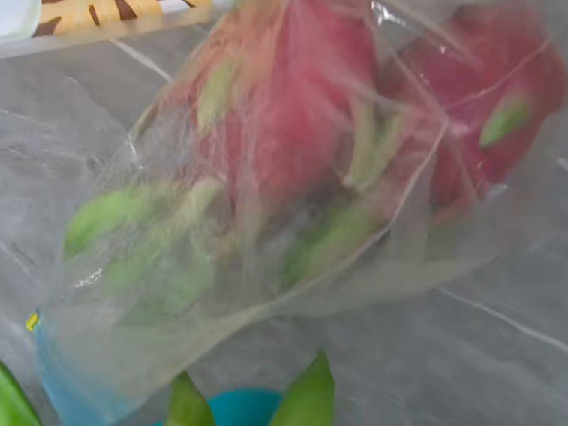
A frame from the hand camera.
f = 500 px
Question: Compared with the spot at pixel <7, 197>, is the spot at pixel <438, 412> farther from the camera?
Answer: no

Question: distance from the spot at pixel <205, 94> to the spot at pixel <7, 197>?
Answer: 20.6 cm

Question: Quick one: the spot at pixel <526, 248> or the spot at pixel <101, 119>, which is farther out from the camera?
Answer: the spot at pixel <101, 119>

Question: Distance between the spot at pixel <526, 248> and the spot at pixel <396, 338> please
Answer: 8.9 cm

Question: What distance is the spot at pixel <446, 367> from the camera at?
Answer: 28.4 cm

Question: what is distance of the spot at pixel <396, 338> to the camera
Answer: 29.2 cm

